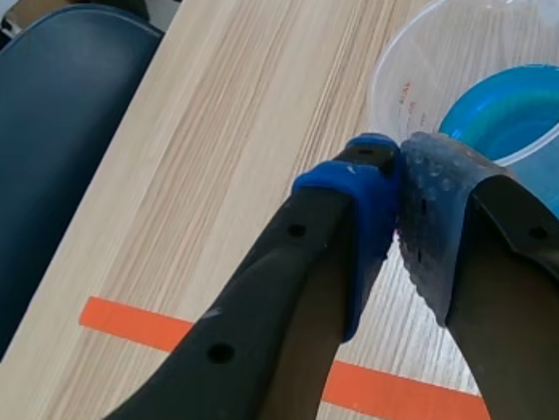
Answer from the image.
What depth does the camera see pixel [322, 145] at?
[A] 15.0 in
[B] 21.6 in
[A] 15.0 in
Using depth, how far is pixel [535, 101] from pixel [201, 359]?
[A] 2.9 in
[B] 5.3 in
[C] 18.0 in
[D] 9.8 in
[D] 9.8 in
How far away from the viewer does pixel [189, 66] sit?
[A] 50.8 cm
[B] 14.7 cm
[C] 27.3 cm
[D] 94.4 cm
[A] 50.8 cm
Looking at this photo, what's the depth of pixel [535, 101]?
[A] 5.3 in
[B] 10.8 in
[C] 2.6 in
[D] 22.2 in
[B] 10.8 in
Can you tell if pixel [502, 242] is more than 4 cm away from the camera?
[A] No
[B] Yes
[B] Yes
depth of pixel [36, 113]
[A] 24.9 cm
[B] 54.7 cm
[B] 54.7 cm
